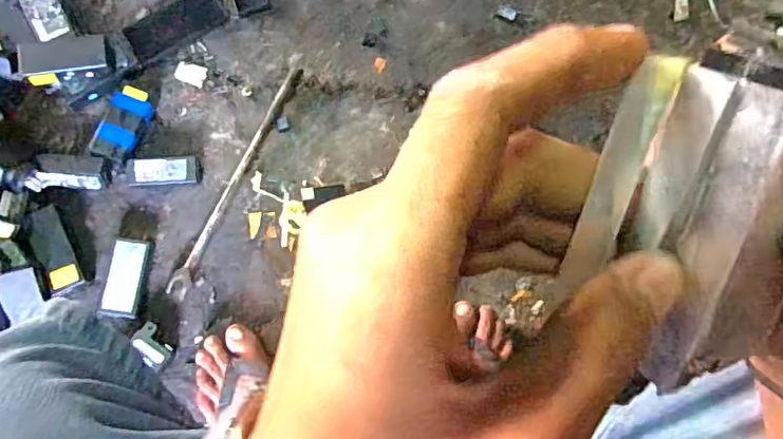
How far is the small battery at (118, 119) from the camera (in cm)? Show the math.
Edge pixels: (139, 89), (109, 160)
Actual size ≈ 9.7 cm
Apparent size = sqrt((139 - 109)^2 + (160 - 89)^2) = 77 px
Focal length ≈ 600 px
Distance from the camera = focal length * actual size / apparent size = 600 * 9.7 / 77 = 75.6 cm
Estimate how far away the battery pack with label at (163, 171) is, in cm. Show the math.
Edge pixels: (126, 174), (201, 170)
Actual size ≈ 9.4 cm
Apparent size = sqrt((201 - 126)^2 + (174 - 170)^2) = 75 px
Distance from the camera = focal length * actual size / apparent size = 600 * 9.4 / 75 = 75.2 cm
